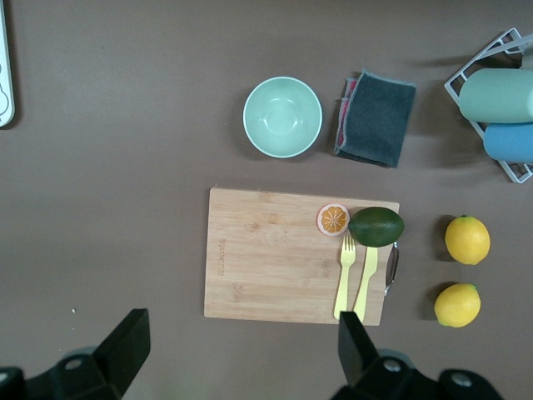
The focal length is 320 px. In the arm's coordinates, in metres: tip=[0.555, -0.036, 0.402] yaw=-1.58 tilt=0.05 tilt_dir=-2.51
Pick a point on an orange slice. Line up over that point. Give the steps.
Orange slice: at (334, 216)
Going straight down, the gripper lands at: (252, 199)
Offset right in the image: about 0.140 m
Offset up in the image: about -0.031 m
Image right, in the arm's axes = (cos(yaw), sin(yaw)) = (cos(-1.58), sin(-1.58)) = (-0.009, -1.000)
Image up, in the arm's axes = (-sin(yaw), cos(yaw)) = (1.000, -0.009)
Move = offset right * image right + offset up * image up = 0.140 * (-0.009, -1.000) + (-0.031) * (1.000, -0.009) = (-0.032, -0.140) m
Goal = tip + move = (0.555, -0.036) + (-0.032, -0.140) = (0.523, -0.176) m
Distance to move = sqrt((-0.032)^2 + (-0.140)^2) = 0.144 m
Lined up before the move (within 0.02 m)? 0.144 >= 0.02, so no
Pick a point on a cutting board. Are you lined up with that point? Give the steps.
Cutting board: at (272, 268)
Going straight down, the gripper lands at: (252, 199)
Offset right in the image: about 0.033 m
Offset up in the image: about -0.126 m
Image right, in the arm's axes = (cos(yaw), sin(yaw)) = (cos(-1.58), sin(-1.58)) = (-0.009, -1.000)
Image up, in the arm's axes = (-sin(yaw), cos(yaw)) = (1.000, -0.009)
Move = offset right * image right + offset up * image up = 0.033 * (-0.009, -1.000) + (-0.126) * (1.000, -0.009) = (-0.126, -0.032) m
Goal = tip + move = (0.555, -0.036) + (-0.126, -0.032) = (0.429, -0.068) m
Distance to move = sqrt((-0.126)^2 + (-0.032)^2) = 0.130 m
Lined up (within 0.02 m)? 0.130 >= 0.02, so no
